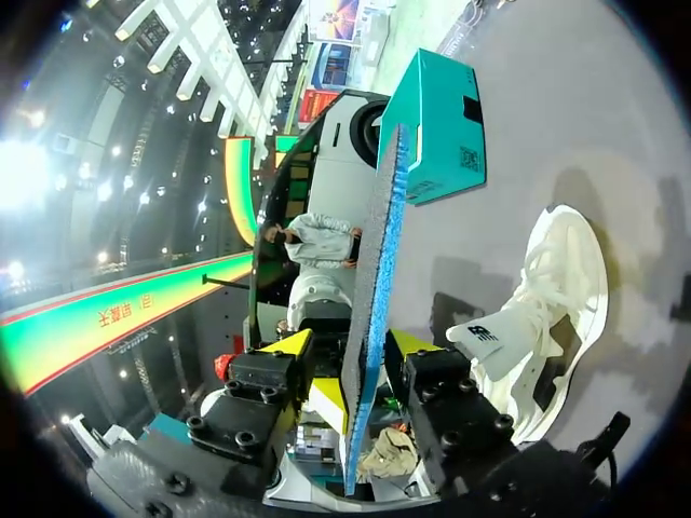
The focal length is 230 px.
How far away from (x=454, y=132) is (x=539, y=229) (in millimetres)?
247

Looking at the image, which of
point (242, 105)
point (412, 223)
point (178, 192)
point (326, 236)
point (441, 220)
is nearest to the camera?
point (441, 220)

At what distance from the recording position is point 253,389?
0.066 meters

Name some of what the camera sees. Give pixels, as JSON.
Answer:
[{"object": "insole", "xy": [380, 239]}]

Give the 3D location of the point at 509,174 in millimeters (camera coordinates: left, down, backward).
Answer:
(-257, -120, -292)

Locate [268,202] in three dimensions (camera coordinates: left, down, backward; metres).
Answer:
(0.961, -0.539, -2.529)

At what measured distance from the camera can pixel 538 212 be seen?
0.760 ft

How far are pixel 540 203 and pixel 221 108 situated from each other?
7747 mm

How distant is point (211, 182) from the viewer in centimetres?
565.5

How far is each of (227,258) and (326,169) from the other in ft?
16.696

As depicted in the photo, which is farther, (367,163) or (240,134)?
(240,134)

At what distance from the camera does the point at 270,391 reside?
0.209 feet

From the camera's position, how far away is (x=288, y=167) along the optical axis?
2574mm

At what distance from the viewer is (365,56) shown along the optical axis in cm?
437.9

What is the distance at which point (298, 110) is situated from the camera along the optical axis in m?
5.944

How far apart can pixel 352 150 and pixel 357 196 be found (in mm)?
586

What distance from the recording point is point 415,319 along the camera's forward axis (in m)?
0.617
